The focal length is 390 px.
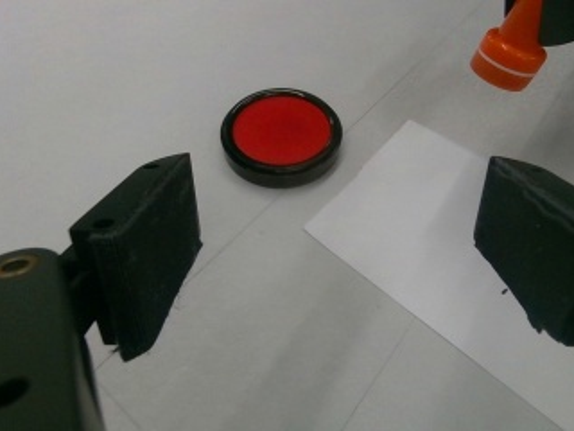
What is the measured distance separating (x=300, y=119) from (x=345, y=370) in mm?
139

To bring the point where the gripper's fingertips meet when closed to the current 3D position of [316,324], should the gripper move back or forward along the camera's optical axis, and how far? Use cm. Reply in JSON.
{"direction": "forward", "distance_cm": 6.5}

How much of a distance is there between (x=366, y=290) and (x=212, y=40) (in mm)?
220

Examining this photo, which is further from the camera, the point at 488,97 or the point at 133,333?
the point at 488,97

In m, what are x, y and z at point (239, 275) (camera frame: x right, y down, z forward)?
(-0.022, 0.029, 0.187)

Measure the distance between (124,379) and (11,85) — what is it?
21.8cm

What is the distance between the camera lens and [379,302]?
0.580 feet

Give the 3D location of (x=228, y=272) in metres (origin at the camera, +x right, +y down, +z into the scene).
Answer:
(-0.027, 0.027, 0.188)

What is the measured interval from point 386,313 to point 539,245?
0.114 m

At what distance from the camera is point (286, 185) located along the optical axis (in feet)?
0.698

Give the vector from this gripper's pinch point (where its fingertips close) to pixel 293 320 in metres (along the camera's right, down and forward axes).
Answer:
(-0.009, 0.051, 0.067)

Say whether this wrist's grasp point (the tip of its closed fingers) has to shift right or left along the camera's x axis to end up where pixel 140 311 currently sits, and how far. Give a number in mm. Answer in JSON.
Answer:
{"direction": "left", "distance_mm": 38}

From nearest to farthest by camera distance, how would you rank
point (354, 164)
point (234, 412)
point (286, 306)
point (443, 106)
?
1. point (234, 412)
2. point (286, 306)
3. point (354, 164)
4. point (443, 106)

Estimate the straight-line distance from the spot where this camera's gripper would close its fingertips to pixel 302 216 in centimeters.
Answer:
9.7

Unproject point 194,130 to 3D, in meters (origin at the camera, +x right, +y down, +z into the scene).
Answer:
(-0.056, -0.052, 0.241)

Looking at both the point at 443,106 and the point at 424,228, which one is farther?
the point at 443,106

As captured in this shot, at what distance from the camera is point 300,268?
0.188 m

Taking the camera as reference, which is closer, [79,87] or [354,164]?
[354,164]

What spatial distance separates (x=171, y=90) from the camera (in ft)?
0.857

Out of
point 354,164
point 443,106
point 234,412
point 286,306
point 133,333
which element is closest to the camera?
point 133,333

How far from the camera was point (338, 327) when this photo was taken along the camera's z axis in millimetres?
171

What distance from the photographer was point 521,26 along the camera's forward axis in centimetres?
14.0

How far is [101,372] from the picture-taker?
0.164 m

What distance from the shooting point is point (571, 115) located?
9.57 inches

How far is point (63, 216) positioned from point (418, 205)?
18.6cm

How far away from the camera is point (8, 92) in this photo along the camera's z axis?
263 mm

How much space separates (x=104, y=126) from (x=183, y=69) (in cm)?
6.9
